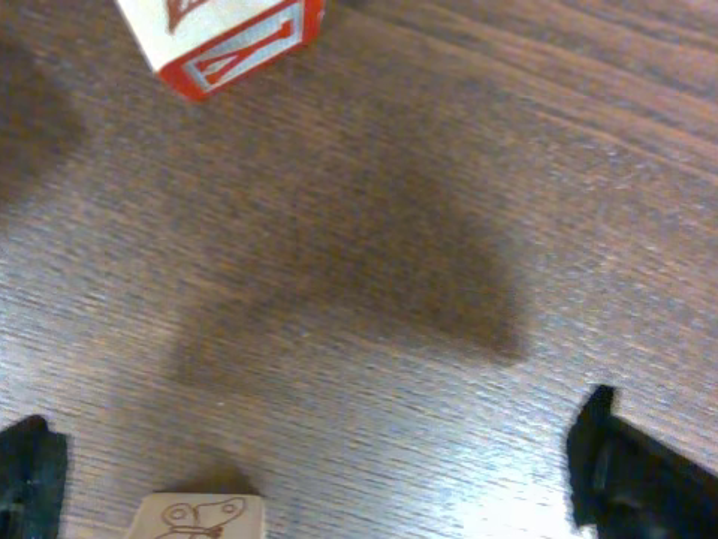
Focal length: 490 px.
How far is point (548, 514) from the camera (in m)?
0.12
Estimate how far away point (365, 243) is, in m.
0.11
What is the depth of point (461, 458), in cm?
11.8
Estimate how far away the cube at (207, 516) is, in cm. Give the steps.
Actual span ≈ 3.1 cm
Edges: (136, 516), (264, 516)
Span in pixels = 264 - 136 = 128 px
Depth = focal length · actual span / span in pixels = 490 · 3.1 / 128 = 11.9 cm
